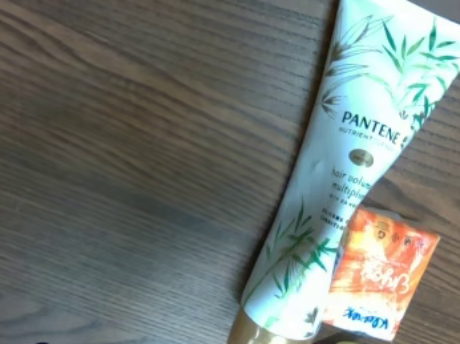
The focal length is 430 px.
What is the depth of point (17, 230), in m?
0.25
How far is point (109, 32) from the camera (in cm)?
22.4
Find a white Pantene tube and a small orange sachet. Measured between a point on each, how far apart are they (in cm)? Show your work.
White Pantene tube: at (352, 174), depth ≈ 21.1 cm
Small orange sachet: at (380, 276), depth ≈ 25.2 cm
Difference in the image plane ≈ 6.0 cm
Depth difference = 25.2 - 21.1 = 4.1 cm
Distance = √(difference in the image plane² + depth difference²) = √(6.0² + 4.1²) = 7.3 cm
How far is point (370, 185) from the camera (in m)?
0.22
